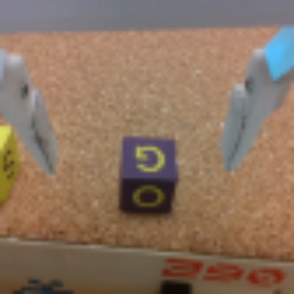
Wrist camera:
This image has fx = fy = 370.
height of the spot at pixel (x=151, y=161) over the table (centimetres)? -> roughly 3.5 cm
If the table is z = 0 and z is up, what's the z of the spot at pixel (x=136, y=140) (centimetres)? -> roughly 3.5 cm
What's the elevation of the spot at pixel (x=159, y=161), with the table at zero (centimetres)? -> roughly 3.5 cm
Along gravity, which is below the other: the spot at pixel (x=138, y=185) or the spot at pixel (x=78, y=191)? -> the spot at pixel (x=78, y=191)
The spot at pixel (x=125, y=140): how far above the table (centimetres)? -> roughly 3.5 cm
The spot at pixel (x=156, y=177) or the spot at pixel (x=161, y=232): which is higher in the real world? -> the spot at pixel (x=156, y=177)
